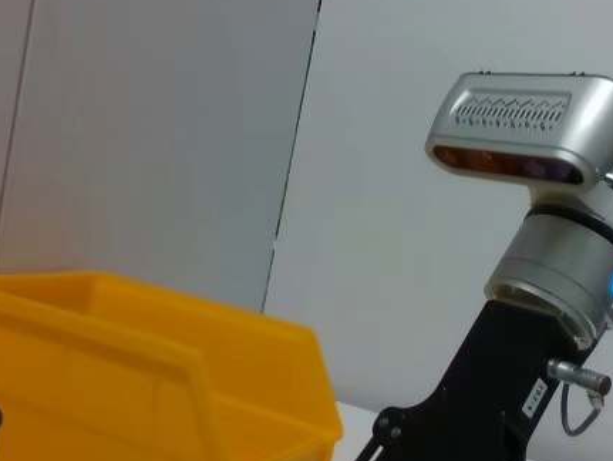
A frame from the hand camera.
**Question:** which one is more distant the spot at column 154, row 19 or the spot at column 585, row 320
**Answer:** The spot at column 154, row 19.

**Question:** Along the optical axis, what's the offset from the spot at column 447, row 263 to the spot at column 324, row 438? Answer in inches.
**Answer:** -12.3 inches.

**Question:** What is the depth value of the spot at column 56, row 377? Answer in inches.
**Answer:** 19.4 inches.

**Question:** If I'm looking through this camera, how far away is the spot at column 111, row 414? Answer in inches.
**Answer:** 18.7 inches.

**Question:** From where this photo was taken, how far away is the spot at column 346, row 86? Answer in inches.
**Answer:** 34.9 inches.

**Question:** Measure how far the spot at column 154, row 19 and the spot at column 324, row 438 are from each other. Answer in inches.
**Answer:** 13.1 inches.

